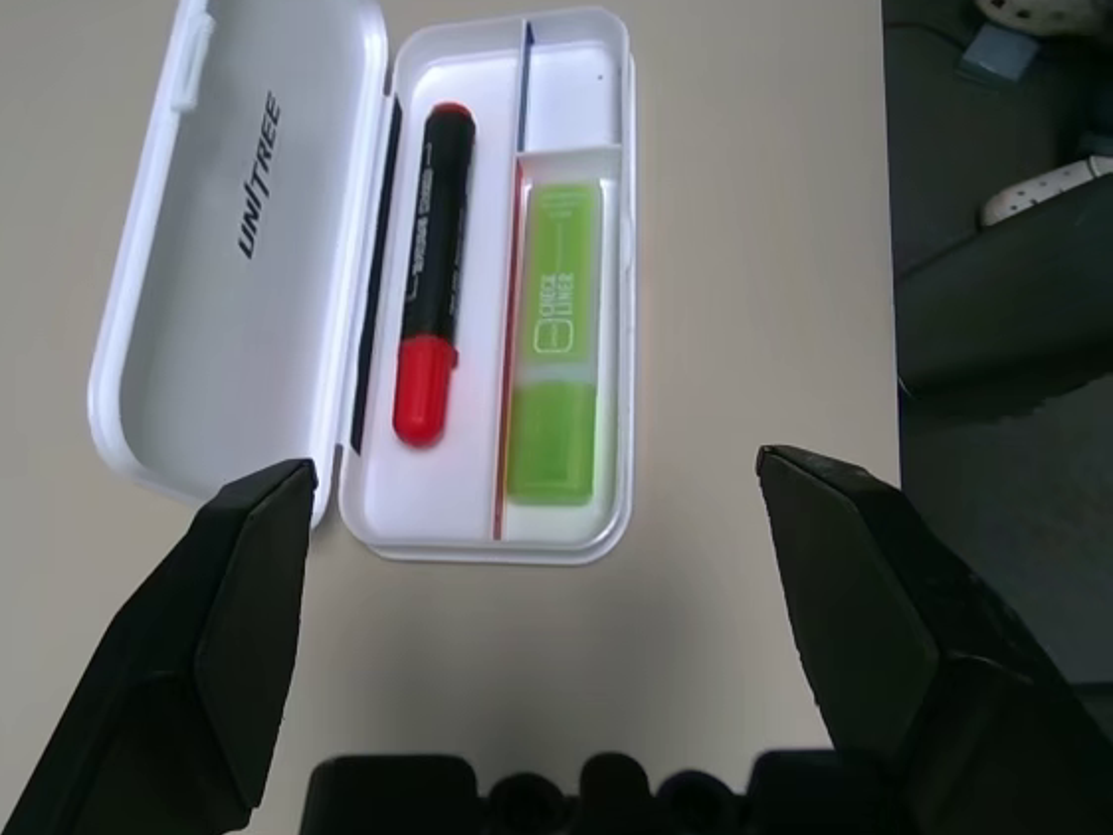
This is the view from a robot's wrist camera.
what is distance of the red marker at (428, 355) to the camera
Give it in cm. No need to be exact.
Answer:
It's roughly 25 cm from the lens.
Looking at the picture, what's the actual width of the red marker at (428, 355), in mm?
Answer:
Around 17 mm across.
